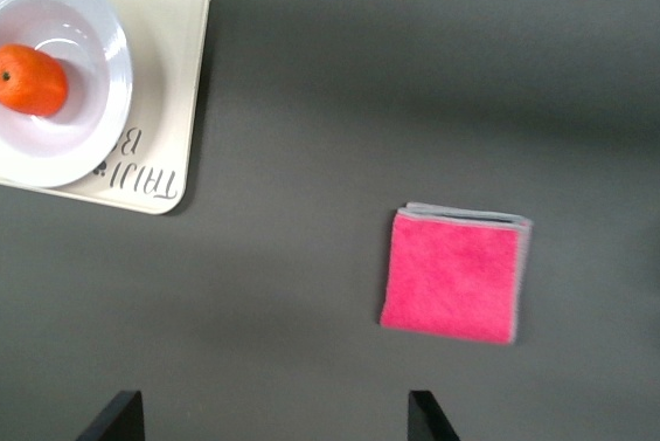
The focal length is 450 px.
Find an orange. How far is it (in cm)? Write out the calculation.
Location: (26, 78)
Endpoints: (14, 110), (38, 51)
Size in pixels = sqrt((38 - 14)^2 + (110 - 51)^2) = 64 px
Real size: about 6.6 cm
Distance from the camera = focal length * real size / size in pixels = 450 * 6.6 / 64 = 46.4 cm
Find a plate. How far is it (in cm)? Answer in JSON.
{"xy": [97, 36], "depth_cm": 46.1}
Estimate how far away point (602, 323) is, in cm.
41.4
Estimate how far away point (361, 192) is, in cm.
44.3
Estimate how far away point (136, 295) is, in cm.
50.8
